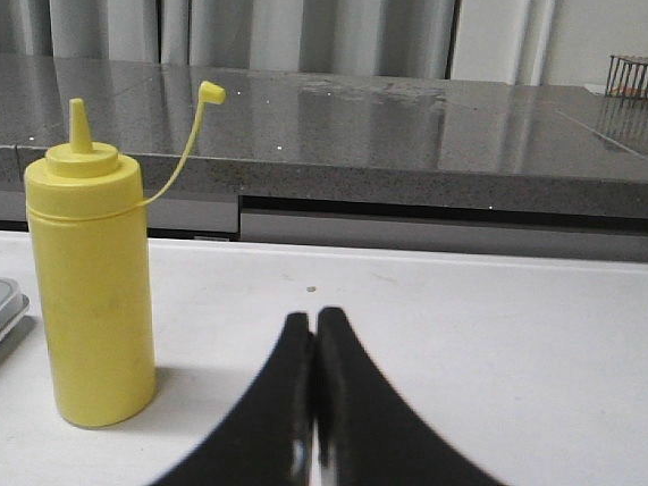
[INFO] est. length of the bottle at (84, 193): 19.7 centimeters
